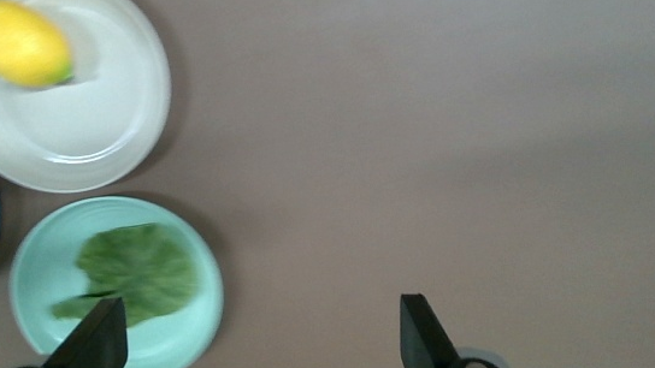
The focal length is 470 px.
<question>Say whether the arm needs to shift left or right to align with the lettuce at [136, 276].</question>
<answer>left</answer>
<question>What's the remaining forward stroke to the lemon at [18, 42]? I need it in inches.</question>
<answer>About 8.6 in.</answer>
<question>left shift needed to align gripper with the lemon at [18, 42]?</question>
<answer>yes</answer>
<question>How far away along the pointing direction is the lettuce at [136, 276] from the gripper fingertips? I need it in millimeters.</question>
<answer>About 279 mm along the axis.</answer>
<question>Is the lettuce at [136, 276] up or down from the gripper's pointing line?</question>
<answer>Move the gripper down.</answer>
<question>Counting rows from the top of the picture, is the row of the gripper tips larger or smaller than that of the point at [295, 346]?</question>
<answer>The row number is smaller for the gripper tips.</answer>
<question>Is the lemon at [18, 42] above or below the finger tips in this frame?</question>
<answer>In the frame, the lemon at [18, 42] is above the finger tips.</answer>
